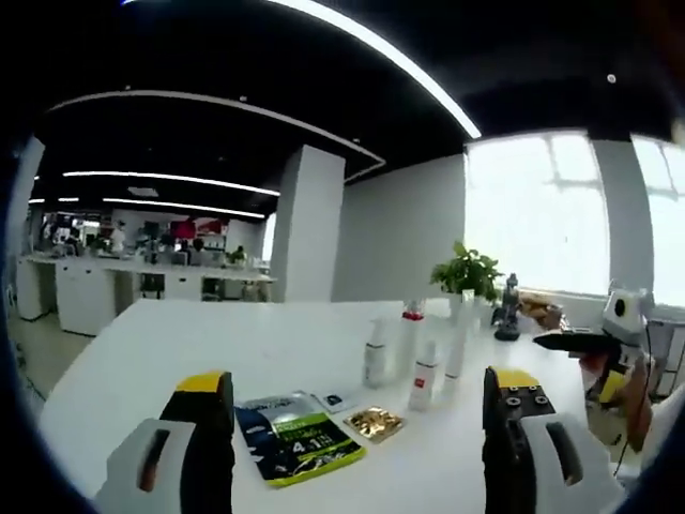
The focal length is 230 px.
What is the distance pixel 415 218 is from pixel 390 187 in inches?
30.22

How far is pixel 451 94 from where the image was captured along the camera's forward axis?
1.385 meters

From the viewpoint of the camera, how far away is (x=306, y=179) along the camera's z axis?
2.750m

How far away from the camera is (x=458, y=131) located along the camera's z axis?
85.33 inches

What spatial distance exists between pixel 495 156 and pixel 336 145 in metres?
2.085

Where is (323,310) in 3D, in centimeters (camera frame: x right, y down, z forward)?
(-13.6, 18.3, 101.6)

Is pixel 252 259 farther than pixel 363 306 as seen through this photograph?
Yes

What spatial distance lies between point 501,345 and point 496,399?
2.342 feet

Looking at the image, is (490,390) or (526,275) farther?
(526,275)

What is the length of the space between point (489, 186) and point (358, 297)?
254.3 centimetres

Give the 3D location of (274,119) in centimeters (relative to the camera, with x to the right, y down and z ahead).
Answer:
(-99.0, -187.7, 225.1)

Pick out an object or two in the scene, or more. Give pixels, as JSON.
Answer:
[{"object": "bottles", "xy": [413, 358]}]

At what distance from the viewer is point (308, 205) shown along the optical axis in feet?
9.208

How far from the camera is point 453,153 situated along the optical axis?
7.832ft

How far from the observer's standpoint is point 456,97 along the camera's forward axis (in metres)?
1.617

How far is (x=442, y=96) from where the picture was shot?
1.417m

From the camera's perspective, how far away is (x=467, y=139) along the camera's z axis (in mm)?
2205

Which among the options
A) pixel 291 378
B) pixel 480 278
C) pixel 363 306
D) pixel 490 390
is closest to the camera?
pixel 490 390
